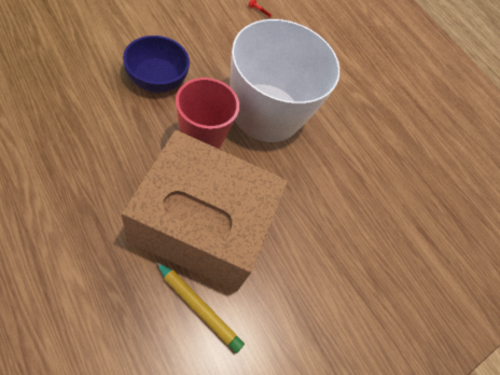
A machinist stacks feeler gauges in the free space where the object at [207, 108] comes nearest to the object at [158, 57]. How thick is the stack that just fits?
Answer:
approximately 5.1 cm
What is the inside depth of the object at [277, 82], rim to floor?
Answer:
approximately 9.9 cm
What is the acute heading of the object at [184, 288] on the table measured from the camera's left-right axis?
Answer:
approximately 42 degrees
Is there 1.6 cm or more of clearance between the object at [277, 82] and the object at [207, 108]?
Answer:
no
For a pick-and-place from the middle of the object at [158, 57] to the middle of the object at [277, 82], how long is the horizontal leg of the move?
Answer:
approximately 15.3 cm
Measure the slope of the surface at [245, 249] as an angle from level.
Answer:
approximately 0 degrees
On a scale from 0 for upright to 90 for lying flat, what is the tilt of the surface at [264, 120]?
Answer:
approximately 9 degrees
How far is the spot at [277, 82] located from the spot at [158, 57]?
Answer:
approximately 16.4 cm
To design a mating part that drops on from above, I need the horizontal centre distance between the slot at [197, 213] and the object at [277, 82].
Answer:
approximately 20.4 cm
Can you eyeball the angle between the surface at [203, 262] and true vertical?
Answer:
approximately 0 degrees
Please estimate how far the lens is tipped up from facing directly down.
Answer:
approximately 29 degrees
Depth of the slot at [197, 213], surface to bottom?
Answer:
approximately 0.8 cm
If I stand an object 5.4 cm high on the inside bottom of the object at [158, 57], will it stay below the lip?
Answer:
no
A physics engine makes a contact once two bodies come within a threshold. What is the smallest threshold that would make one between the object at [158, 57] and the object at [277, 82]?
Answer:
approximately 5.8 cm
